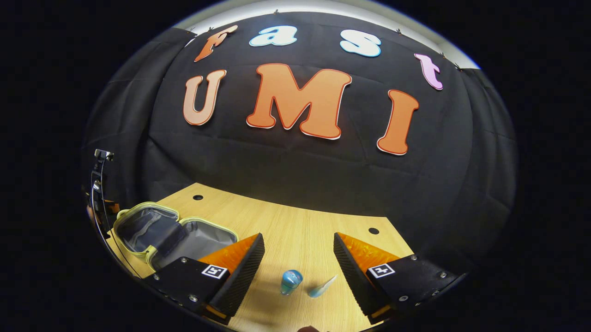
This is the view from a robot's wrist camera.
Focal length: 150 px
Operator: Is the desk at (300, 230) in excess of 92 cm from the lens? (Y/N)
Robot: N
Operator: Give the depth of the blue bottle at (291, 281) relative to the camera.
Robot: 18.9 cm
Operator: nearer the camera? the surface at (233, 270) or the surface at (192, 195)
Robot: The surface at (233, 270)
